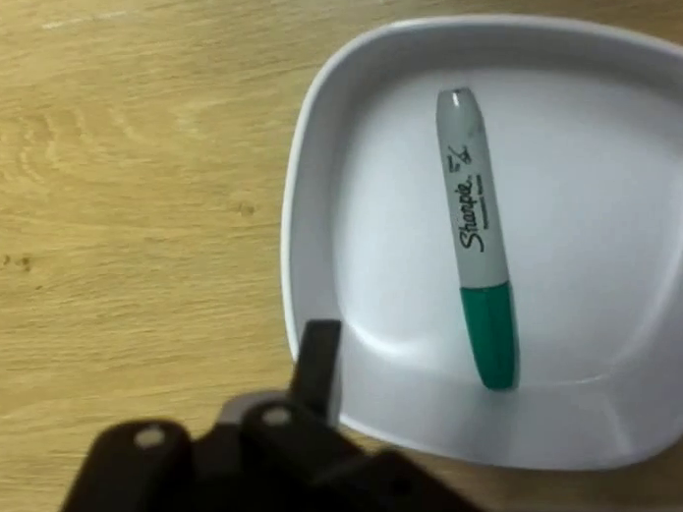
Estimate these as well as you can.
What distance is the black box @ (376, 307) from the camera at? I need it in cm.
I don't see any black box in this image.
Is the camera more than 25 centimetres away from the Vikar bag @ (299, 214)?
I don't see the Vikar bag anywhere in the frame.
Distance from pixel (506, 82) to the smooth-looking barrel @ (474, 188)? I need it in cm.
That's roughly 4.8 centimetres.
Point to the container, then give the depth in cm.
(606, 224), 32.1 centimetres
